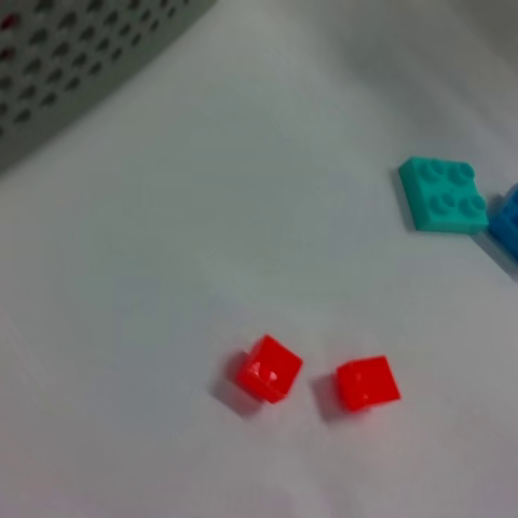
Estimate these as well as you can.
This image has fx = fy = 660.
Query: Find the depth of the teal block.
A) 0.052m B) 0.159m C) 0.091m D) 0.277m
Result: D
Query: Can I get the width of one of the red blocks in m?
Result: 0.018m
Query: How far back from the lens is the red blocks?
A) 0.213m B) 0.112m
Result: A
